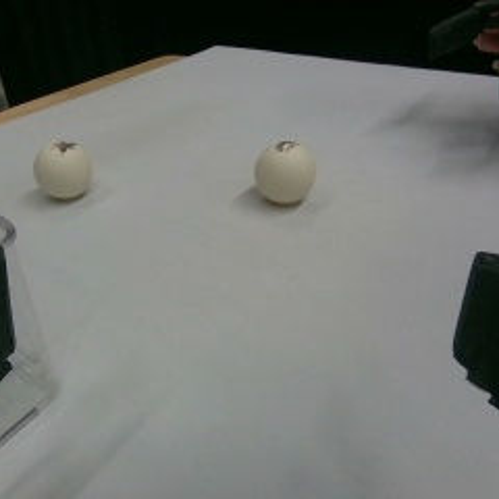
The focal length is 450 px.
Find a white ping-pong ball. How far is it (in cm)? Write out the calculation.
Pixel: (283, 165)
Edges: (254, 172), (314, 172)
Size in pixels = 314 - 254 = 60 px
Physical size: about 3.8 cm
Distance from the camera = focal length * physical size / size in pixels = 450 * 3.8 / 60 = 28.5 cm
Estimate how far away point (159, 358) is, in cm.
20.1
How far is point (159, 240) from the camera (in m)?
0.28
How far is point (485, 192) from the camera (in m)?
0.31
